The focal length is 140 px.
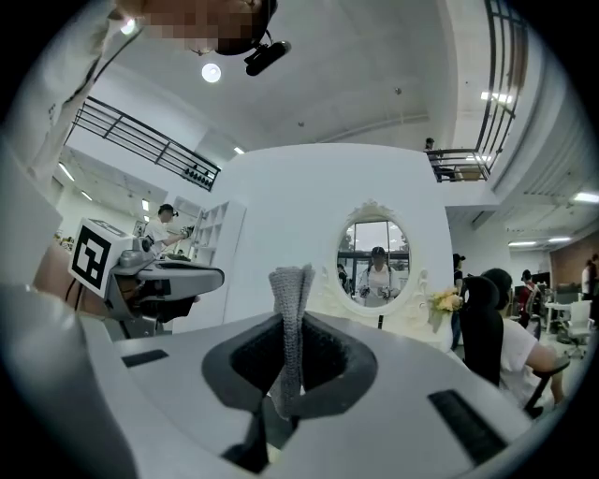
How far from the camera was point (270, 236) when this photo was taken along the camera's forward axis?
138.0cm

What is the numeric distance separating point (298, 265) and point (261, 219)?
0.753 metres

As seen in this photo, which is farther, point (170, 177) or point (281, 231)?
point (170, 177)

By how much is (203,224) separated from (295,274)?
2.529 m

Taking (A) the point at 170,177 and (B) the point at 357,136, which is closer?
(A) the point at 170,177

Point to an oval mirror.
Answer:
(374, 250)

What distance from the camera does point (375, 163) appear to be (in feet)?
3.180

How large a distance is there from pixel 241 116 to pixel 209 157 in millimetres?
1648

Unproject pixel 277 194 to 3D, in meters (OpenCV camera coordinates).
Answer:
(-0.218, -0.528, 1.529)

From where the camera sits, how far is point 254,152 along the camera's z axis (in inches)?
96.47

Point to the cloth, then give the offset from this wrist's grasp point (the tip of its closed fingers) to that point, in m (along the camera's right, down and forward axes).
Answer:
[290,308], offset (0.002, -0.004, -0.009)

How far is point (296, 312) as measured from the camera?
0.318 feet

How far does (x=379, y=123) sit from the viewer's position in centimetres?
334.0

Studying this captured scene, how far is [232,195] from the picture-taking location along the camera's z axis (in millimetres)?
2256

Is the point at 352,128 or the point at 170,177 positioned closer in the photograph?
the point at 170,177

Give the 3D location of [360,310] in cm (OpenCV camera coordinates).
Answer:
(36.2, 39.2, 71.7)

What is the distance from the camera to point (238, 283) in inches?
58.09

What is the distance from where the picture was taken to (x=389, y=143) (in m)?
3.774

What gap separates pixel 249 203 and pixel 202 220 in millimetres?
1093
